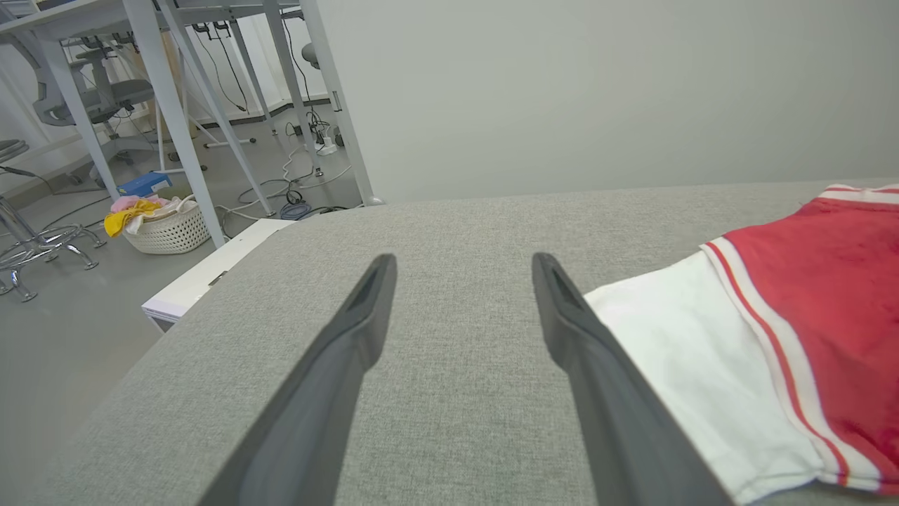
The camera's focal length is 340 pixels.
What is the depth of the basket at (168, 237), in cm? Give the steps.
Actual span ~ 12.4 cm
Opposite edges: (159, 218), (176, 253)
Span in pixels = sqrt((176 - 159)**2 + (253 - 218)**2) = 39 px
Distance from the camera = focal length * actual span / span in pixels = 340 * 12.4 / 39 = 108.1 cm
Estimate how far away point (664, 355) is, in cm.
19.2
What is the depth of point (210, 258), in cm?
76.0
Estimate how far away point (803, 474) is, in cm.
13.8
